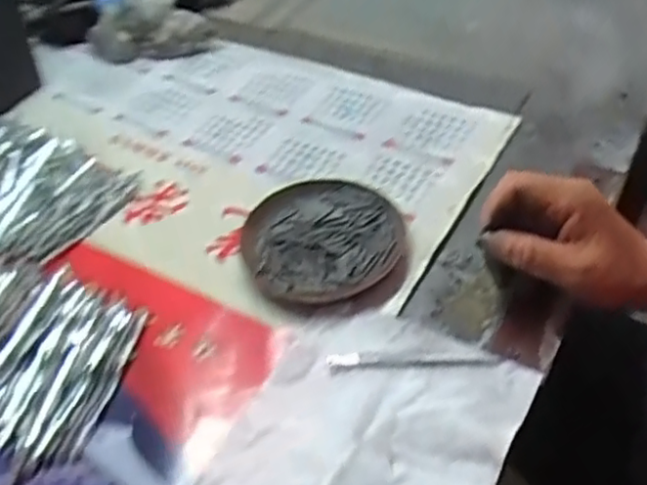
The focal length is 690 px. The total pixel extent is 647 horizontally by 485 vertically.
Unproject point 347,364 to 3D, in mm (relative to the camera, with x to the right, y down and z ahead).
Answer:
(15, 74, 417)

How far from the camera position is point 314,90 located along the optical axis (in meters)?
0.636

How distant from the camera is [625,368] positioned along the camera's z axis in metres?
0.545

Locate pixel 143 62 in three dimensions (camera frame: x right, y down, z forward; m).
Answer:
(-0.177, -0.177, 0.672)

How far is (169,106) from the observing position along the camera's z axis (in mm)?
635

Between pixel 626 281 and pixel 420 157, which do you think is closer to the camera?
pixel 626 281

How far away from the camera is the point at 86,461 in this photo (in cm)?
40.4

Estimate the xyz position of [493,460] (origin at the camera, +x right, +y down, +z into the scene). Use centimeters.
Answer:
(9.1, 11.7, 36.9)

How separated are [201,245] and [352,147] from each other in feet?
0.498

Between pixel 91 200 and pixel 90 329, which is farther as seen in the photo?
pixel 91 200

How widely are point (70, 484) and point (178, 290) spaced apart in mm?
145

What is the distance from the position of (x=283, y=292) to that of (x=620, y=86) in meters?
0.340

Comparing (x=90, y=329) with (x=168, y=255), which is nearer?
(x=90, y=329)

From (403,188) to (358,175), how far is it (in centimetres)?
4.0

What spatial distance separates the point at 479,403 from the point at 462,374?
0.022 metres

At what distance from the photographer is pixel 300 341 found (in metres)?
0.447

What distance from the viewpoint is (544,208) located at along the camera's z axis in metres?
0.409

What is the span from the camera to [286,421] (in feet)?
1.321

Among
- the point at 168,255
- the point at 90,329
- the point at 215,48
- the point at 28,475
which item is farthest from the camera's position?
the point at 215,48

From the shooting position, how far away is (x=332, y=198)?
20.70 inches

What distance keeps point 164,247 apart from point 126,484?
0.187 meters

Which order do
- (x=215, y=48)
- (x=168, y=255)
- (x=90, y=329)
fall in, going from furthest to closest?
1. (x=215, y=48)
2. (x=168, y=255)
3. (x=90, y=329)

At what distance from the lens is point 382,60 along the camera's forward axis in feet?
2.279
